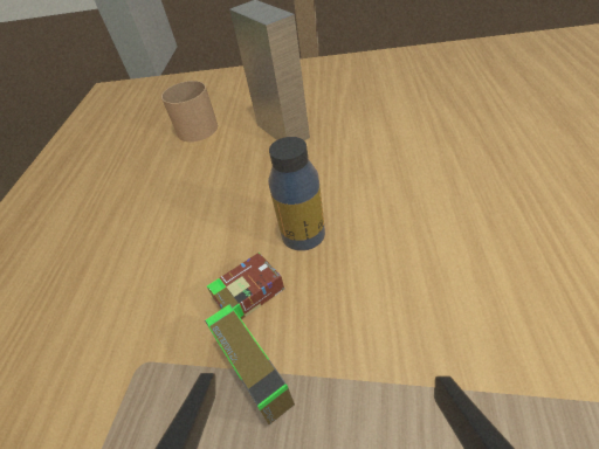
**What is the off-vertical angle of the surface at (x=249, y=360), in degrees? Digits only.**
90

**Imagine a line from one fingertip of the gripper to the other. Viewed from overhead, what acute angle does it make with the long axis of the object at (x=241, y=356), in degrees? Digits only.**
54

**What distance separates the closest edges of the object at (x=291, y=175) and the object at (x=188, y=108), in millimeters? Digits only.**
206

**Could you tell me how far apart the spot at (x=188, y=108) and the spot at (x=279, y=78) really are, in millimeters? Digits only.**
135

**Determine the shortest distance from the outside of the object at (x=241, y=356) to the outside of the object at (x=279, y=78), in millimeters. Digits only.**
241

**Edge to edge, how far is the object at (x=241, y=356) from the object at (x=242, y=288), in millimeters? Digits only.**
6

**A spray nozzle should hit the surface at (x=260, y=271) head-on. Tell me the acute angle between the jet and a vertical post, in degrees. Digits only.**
0

